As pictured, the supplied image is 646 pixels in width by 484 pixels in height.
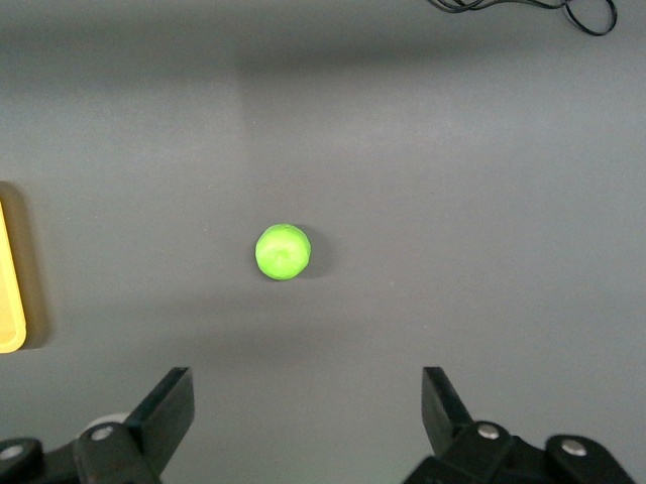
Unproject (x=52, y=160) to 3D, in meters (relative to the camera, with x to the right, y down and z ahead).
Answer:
(-0.401, -0.122, 0.569)

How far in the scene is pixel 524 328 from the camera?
0.602 metres

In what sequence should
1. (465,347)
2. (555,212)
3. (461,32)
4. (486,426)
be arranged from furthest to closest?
(465,347), (555,212), (461,32), (486,426)

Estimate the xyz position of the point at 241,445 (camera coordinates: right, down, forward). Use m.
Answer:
(-0.140, 0.337, 0.647)

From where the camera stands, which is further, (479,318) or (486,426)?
(479,318)

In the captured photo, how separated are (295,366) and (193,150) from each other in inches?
14.33

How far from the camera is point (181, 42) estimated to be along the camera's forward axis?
1.762 ft

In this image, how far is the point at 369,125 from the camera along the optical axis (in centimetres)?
55.3

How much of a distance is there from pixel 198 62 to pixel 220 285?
0.324 metres

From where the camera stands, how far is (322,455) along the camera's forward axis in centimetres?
64.8

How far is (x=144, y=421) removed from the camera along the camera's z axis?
11.5 centimetres

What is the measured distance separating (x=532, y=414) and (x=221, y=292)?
536 millimetres

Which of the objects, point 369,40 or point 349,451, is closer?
point 369,40

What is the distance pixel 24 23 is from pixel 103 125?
0.166 metres

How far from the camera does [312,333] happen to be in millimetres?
610

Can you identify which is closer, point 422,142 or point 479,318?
point 422,142

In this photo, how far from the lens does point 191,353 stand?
619 mm

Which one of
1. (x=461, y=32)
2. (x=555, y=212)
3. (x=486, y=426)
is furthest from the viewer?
(x=555, y=212)

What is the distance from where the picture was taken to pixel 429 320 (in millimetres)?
603

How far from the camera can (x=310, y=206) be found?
57.4 cm

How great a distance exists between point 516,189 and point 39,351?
781mm

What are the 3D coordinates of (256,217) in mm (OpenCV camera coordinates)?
(-102, -39, 578)

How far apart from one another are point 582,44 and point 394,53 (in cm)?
25.8
